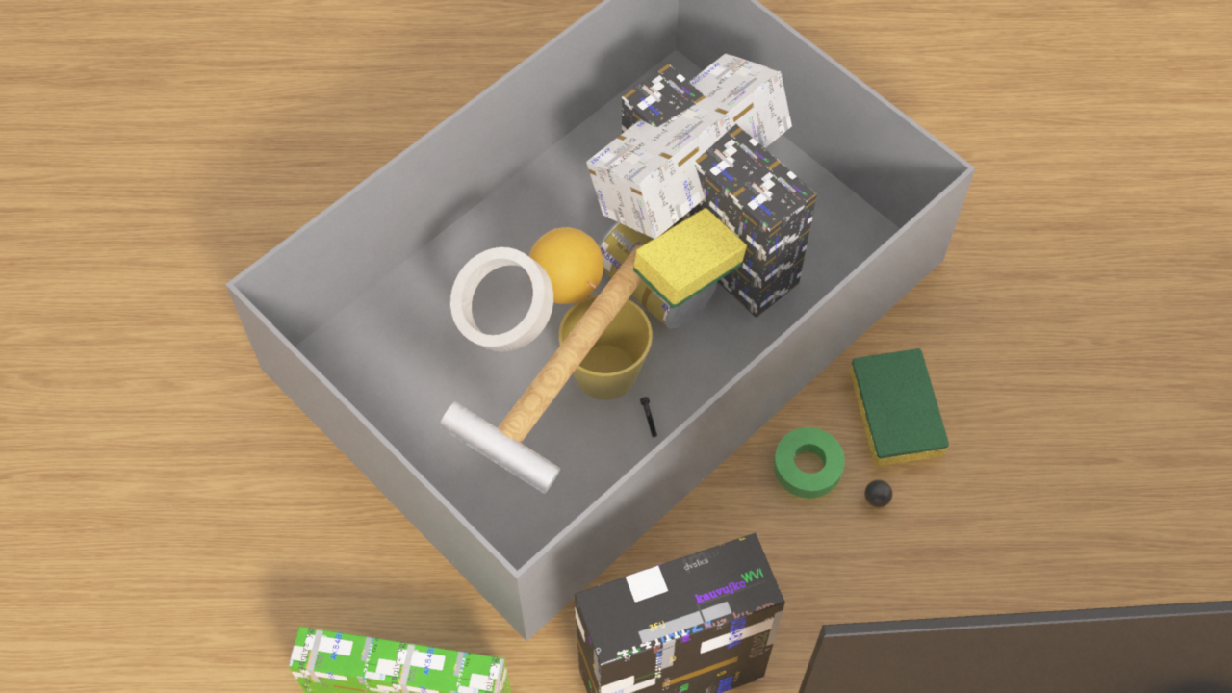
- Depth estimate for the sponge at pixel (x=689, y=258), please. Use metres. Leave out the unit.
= 1.53
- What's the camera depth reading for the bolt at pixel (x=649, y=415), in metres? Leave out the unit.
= 1.58
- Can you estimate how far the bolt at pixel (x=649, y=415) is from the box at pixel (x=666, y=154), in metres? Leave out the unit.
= 0.26
